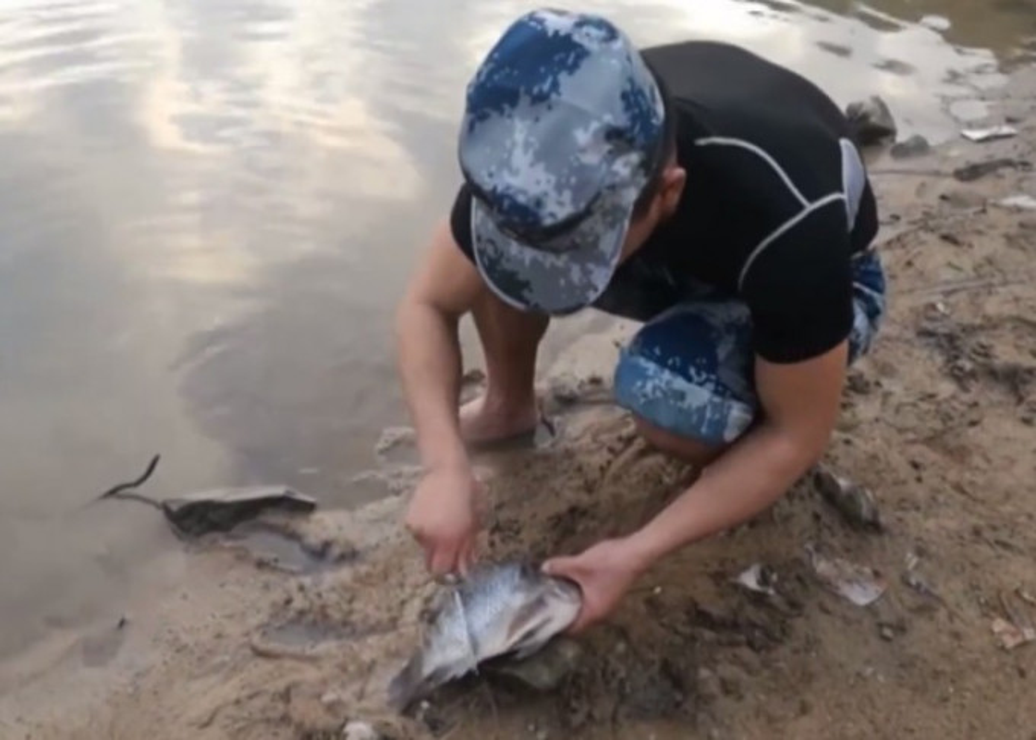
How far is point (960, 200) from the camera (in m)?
4.81
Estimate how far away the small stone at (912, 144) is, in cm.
536.3
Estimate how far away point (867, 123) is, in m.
5.45
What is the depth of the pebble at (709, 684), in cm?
248.0
